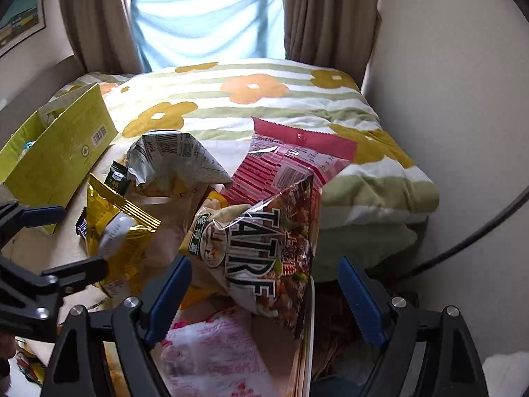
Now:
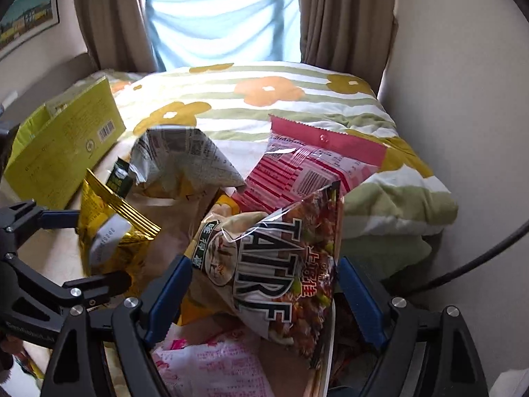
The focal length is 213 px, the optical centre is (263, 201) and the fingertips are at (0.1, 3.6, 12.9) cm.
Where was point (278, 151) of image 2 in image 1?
[259, 150]
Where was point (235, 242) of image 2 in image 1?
[224, 230]
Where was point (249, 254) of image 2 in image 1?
[237, 239]
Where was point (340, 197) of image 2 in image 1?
[316, 189]
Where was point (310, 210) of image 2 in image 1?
[287, 201]
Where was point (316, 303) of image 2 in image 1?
[296, 280]
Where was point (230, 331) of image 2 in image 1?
[225, 309]
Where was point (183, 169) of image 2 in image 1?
[176, 170]
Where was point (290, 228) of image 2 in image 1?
[270, 216]
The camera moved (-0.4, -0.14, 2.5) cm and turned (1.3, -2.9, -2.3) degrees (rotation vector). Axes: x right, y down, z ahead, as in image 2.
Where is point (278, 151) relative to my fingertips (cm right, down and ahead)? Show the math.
Match in image 1: (259, 150)
Lens distortion: small
With the camera's turn undone = (259, 150) rotated by (-1.3, 2.9, 2.3) degrees = (272, 155)
Parallax in x = 272 − 278 = -6 px, too small to triangulate
Depth by eye ≈ 18.2 cm
Right of the camera = (x − centre x) × depth / focal length = (278 − 263) × 18.2 / 213 = 1.3 cm
Down from the camera = (y − centre y) × depth / focal length = (151 − 201) × 18.2 / 213 = -4.3 cm
From the fingertips = (right, down, depth) − fingertips = (1.3, -4.3, 18.2) − (0.1, 3.6, 12.9) = (1.2, -7.9, 5.3) cm
If I closed now, would that point be between the fingertips? no
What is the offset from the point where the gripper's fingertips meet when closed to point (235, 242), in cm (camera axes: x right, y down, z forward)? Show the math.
Match in image 1: (224, 230)
Lens distortion: small
With the camera's turn undone = (224, 230) rotated by (-1.3, 2.9, 2.3) degrees = (234, 233)
Parallax in y = 233 − 242 = -9 px, too small to triangulate
Depth by eye ≈ 11.6 cm
Right of the camera = (x − centre x) × depth / focal length = (235 − 263) × 11.6 / 213 = -1.5 cm
Down from the camera = (y − centre y) × depth / focal length = (242 − 201) × 11.6 / 213 = 2.2 cm
From the fingertips = (right, down, depth) − fingertips = (-1.5, 2.2, 11.6) − (0.1, 3.6, 12.9) = (-1.6, -1.4, -1.3) cm
If I closed now, would that point be between the fingertips? maybe
